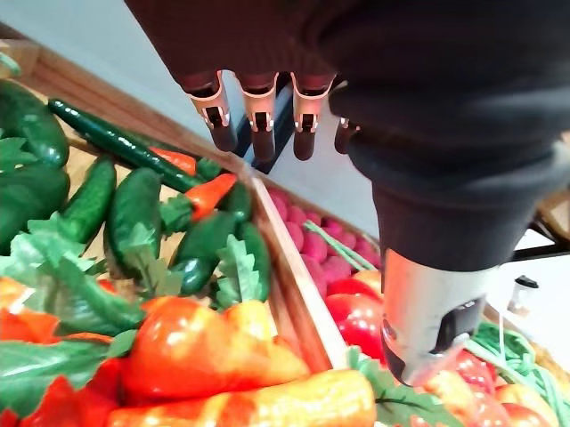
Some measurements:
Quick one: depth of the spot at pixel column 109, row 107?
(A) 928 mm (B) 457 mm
B

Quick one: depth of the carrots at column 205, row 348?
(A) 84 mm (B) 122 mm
B

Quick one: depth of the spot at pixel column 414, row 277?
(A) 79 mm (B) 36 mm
A

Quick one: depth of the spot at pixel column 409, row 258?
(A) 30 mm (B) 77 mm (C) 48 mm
B

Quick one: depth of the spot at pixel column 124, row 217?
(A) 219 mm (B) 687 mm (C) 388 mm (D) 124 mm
A

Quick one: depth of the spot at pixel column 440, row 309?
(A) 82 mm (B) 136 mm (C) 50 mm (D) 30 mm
A

